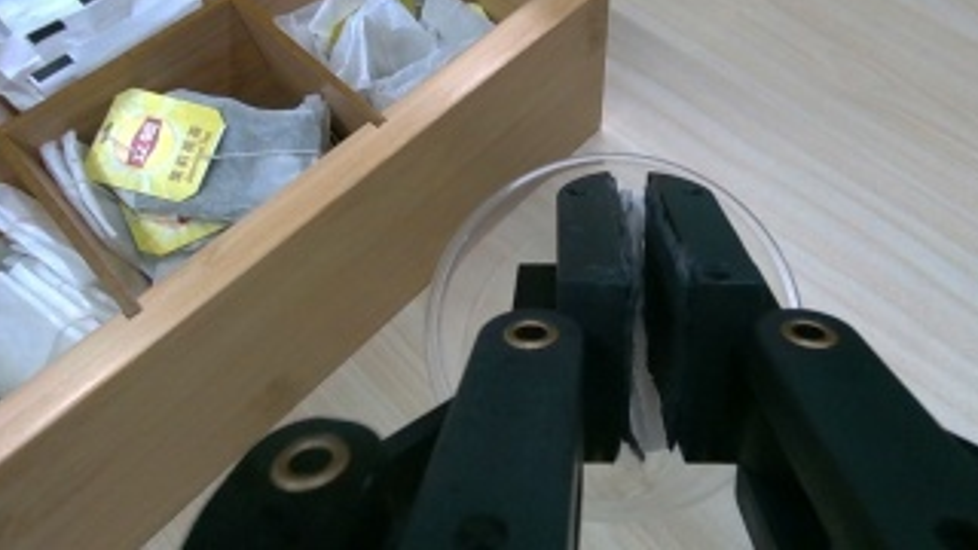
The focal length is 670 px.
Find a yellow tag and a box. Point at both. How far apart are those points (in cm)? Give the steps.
Yellow tag: at (160, 132), depth ≈ 18.4 cm
Box: at (93, 453), depth ≈ 14.8 cm
Gap across the image ≈ 7.5 cm
Depth gap = 18.4 − 14.8 = 3.6 cm
Distance = √(gap across the image² + depth gap²) = √(7.5² + 3.6²) = 8.3 cm
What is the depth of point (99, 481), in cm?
15.5
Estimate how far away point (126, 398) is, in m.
0.145
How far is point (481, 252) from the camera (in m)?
0.236
